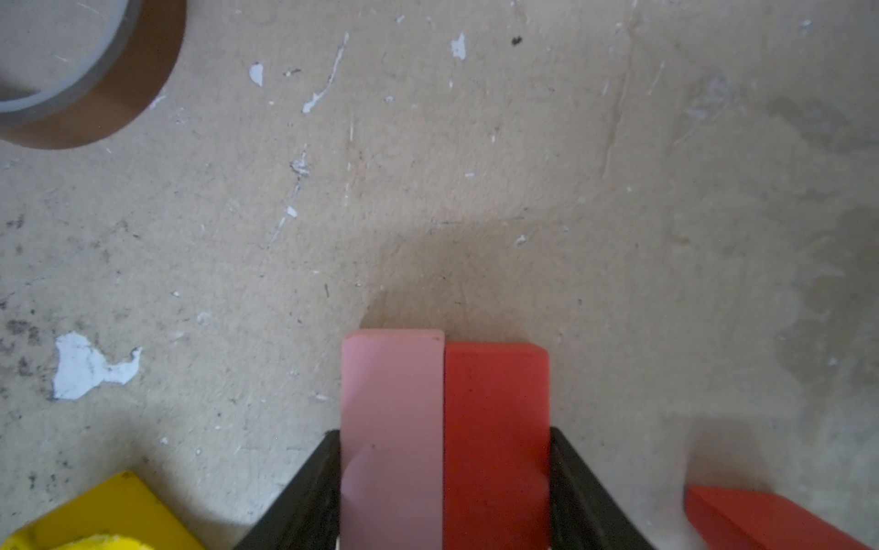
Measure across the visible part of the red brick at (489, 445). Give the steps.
Physical size ≈ 2.9 cm
Edges: (444, 445), (549, 446)
Size in the image = √((549 − 444)² + (446 − 445)²) = 105 px
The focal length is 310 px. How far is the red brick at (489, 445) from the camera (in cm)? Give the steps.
Depth = focal length × physical size ÷ size in the image = 310 × 2.9 ÷ 105 = 8.6 cm
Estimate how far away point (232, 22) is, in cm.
11.0
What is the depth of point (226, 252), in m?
0.106
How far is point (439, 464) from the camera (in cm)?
8.5
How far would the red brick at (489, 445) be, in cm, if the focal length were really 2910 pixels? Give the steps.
Depth = focal length × physical size ÷ size in the image = 2910 × 2.9 ÷ 105 = 80.4 cm
